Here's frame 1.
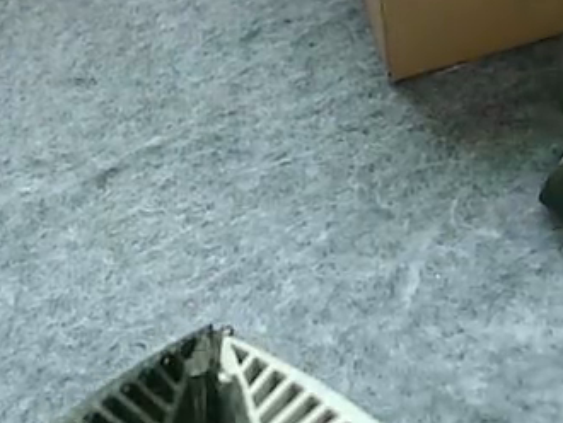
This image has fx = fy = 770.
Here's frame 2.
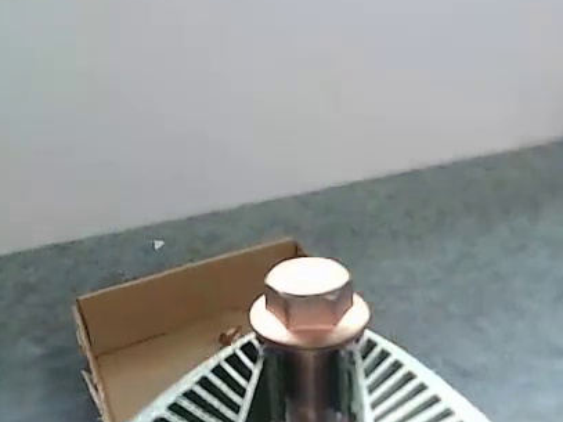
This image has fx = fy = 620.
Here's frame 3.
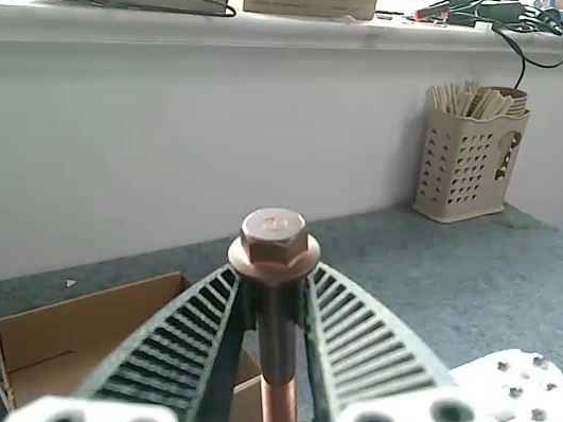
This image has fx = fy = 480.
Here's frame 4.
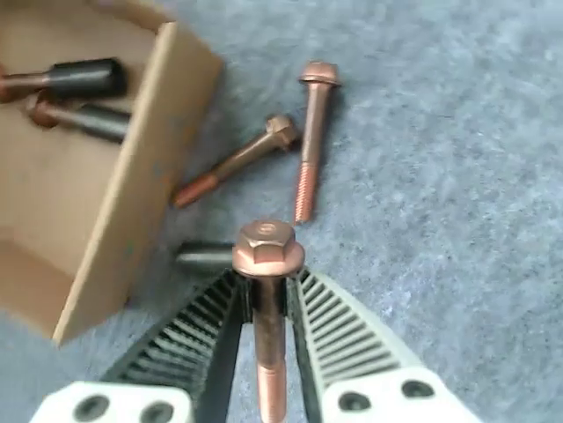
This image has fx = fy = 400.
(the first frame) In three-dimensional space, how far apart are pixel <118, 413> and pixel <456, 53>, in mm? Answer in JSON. {"value_mm": 131}
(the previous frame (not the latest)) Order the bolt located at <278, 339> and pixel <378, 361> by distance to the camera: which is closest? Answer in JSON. {"value": "pixel <378, 361>"}
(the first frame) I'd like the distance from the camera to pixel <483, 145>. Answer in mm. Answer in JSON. {"value_mm": 191}
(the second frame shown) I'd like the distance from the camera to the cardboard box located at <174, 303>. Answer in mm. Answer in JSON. {"value_mm": 425}
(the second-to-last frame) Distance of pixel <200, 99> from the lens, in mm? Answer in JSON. {"value_mm": 515}
